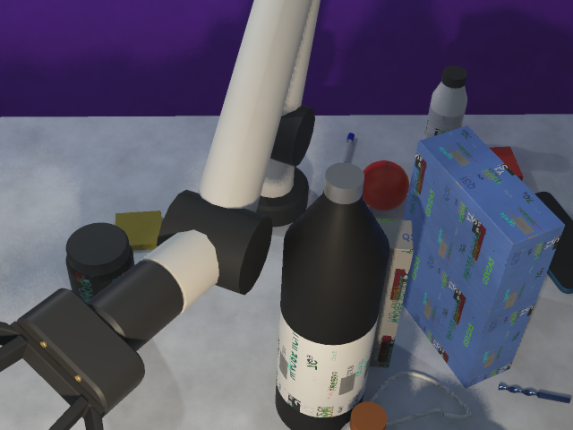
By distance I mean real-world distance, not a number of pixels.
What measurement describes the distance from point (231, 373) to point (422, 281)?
22.1cm

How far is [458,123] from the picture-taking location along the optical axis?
3.606 ft

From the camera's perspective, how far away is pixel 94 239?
84.0cm

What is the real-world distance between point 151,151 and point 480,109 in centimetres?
58.7

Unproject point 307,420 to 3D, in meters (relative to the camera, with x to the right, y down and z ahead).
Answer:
(0.020, 0.196, 0.824)

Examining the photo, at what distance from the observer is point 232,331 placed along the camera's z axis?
0.933 meters

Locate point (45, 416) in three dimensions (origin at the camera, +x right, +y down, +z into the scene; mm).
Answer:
(-238, 199, 852)

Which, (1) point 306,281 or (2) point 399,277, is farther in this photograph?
(2) point 399,277

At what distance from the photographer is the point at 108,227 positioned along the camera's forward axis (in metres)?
0.853

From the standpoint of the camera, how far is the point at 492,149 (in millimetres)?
1128

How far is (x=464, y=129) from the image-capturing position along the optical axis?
2.763 ft

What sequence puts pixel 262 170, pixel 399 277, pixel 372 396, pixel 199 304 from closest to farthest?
pixel 262 170 → pixel 399 277 → pixel 372 396 → pixel 199 304

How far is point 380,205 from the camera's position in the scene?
1044 millimetres

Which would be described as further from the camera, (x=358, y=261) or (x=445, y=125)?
(x=445, y=125)

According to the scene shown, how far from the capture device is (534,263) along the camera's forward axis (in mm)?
778

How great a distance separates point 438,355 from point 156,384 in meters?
0.299

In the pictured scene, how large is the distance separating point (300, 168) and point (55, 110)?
479 mm

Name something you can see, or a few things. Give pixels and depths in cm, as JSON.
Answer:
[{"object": "tile", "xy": [141, 228], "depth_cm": 102.2}]
